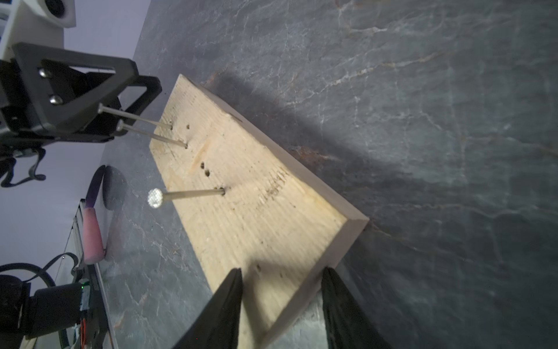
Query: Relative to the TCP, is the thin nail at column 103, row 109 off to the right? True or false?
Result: false
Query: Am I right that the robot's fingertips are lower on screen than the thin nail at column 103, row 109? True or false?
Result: true
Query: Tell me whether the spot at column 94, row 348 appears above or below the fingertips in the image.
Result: below
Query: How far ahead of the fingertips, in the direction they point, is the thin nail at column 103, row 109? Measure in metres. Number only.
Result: 0.099
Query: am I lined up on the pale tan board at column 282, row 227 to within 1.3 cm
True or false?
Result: false
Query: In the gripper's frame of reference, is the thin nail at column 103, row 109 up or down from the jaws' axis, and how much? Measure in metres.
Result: up 0.058
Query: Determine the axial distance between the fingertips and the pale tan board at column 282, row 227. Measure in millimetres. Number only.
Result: 6
